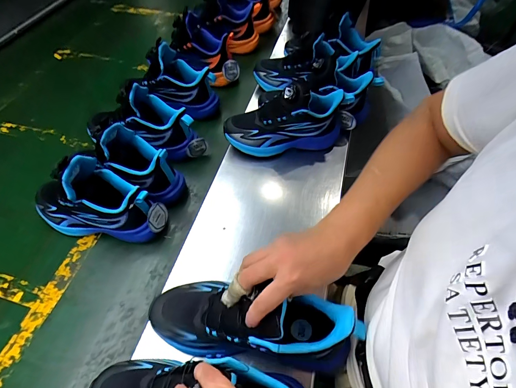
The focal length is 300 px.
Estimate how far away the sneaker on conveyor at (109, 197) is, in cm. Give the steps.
Edge pixels: (53, 179), (147, 241)
True size ≈ 18.2 cm
Apparent size = √((147 − 53)² + (241 − 179)²) = 113 px
Depth = focal length × true size ÷ apparent size = 300 × 18.2 ÷ 113 = 48.3 cm
